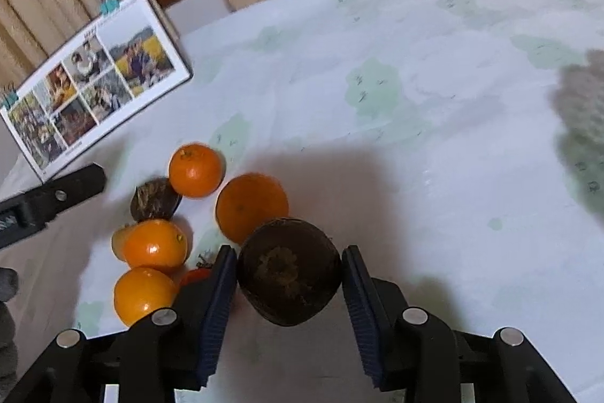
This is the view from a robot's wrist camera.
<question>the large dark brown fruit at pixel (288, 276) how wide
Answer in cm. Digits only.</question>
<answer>4</answer>
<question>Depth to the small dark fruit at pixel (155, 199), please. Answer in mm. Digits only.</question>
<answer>221</answer>
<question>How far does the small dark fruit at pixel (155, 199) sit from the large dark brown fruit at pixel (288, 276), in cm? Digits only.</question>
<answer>14</answer>
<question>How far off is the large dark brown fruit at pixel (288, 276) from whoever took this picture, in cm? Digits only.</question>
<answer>11</answer>
